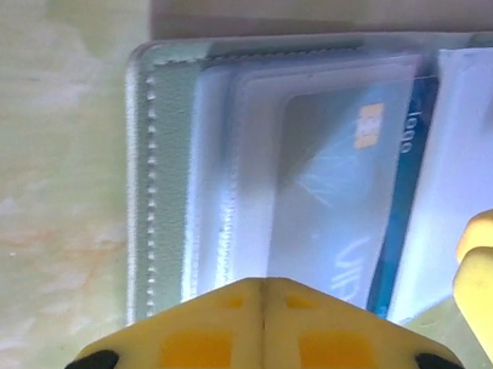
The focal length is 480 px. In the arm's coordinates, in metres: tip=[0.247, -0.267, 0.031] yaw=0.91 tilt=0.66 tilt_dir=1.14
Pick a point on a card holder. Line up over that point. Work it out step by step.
Card holder: at (162, 174)
Spot straight below the gripper: (236, 249)
Gap right in the image ≈ -0.013 m
Gap up in the image ≈ 0.020 m
Image right, in the arm's axes = (cos(yaw), sin(yaw)) = (cos(0.91), sin(0.91)) = (0.614, 0.790)
Image up, in the arm's axes = (-sin(yaw), cos(yaw)) = (-0.790, 0.614)
Move = gap right × image right + gap up × image up = -0.013 × (0.614, 0.790) + 0.020 × (-0.790, 0.614) = (-0.024, 0.002) m
Target = tip + move = (0.247, -0.267) + (-0.024, 0.002) = (0.223, -0.265) m
Distance to move = √((-0.024)² + 0.002²) = 0.024 m
Lined up already (within 0.02 m)? 0.024 ≥ 0.02, so no
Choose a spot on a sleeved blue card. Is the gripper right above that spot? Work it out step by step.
Sleeved blue card: at (338, 186)
Spot straight below the gripper: (236, 249)
Gap right in the image ≈ 0.027 m
Gap up in the image ≈ 0.007 m
Image right, in the arm's axes = (cos(yaw), sin(yaw)) = (cos(0.91), sin(0.91)) = (0.614, 0.790)
Image up, in the arm's axes = (-sin(yaw), cos(yaw)) = (-0.790, 0.614)
Move = gap right × image right + gap up × image up = 0.027 × (0.614, 0.790) + 0.007 × (-0.790, 0.614) = (0.011, 0.026) m
Target = tip + move = (0.247, -0.267) + (0.011, 0.026) = (0.258, -0.241) m
Distance to move = √(0.011² + 0.026²) = 0.028 m
Lined up (within 0.02 m)? 0.028 ≥ 0.02, so no
